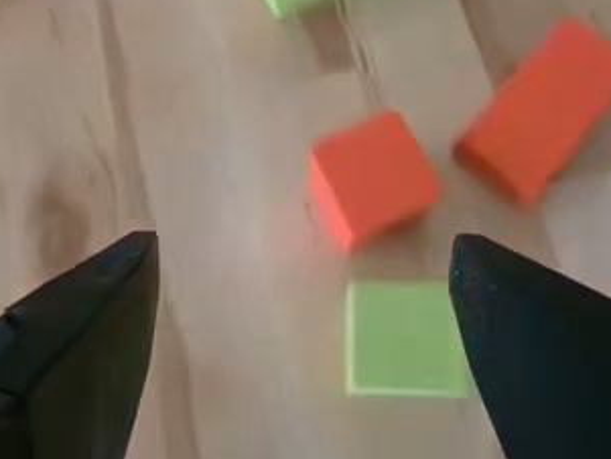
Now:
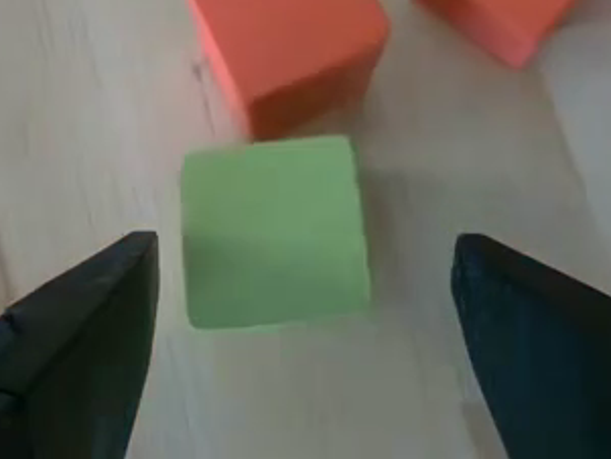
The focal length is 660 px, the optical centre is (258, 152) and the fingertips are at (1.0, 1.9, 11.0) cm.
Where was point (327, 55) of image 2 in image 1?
[404, 208]
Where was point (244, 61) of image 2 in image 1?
[353, 212]
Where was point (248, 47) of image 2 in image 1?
[355, 203]
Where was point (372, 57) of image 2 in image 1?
[429, 205]
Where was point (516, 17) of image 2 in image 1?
[523, 178]
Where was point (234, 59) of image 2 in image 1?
[347, 211]
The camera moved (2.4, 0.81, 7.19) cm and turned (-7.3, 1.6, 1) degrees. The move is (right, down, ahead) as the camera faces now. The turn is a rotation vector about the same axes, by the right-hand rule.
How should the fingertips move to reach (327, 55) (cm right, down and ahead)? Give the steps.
In image 1: (404, 208)
Lens distortion: small
Without the rotation = (404, 208) rotated by (7.3, -1.6, -1) degrees = (385, 121)
Shift in y = 121 − 55 = 66 px
Pixels from centre = 121 − 152 = -31 px
Depth = (focal length × move down − pixels from centre × move ahead) / shift = (660 × 0.81 − (-31) × 7.19) / 66 = (534.6 − (-222.89)) / 66 = 757.49 / 66 = 11.5 cm
Right of the camera = (x − centre x) × depth / focal length = (327 − 258) × 11.5 / 660 = 1.2 cm
Down from the camera = (y − centre y) × depth / focal length = (55 − 152) × 11.5 / 660 = -1.7 cm
Offset = (right, down, depth) − fingertips = (1.2, -1.7, 11.5) − (1.0, 1.9, 11.0) = (0.2, -3.6, 0.5) cm
Between the fingers? no
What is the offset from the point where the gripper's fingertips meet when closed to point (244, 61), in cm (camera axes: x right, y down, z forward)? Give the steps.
In image 1: (353, 212)
Lens distortion: small
Without the rotation = (353, 212) rotated by (7.3, -1.6, -1) degrees = (334, 126)
Shift in x = 334 − 244 = 90 px
Pixels from centre = 334 − 258 = 76 px
Depth = (focal length × move right − pixels from centre × move ahead) / shift = (660 × 2.4 − 76 × 7.19) / 90 = (1584 − 546.44) / 90 = 1037.56 / 90 = 11.5 cm
Right of the camera = (x − centre x) × depth / focal length = (244 − 258) × 11.5 / 660 = -0.2 cm
Down from the camera = (y − centre y) × depth / focal length = (61 − 152) × 11.5 / 660 = -1.6 cm
Offset = (right, down, depth) − fingertips = (-0.2, -1.6, 11.5) − (1.0, 1.9, 11.0) = (-1.2, -3.5, 0.5) cm
Between the fingers? no
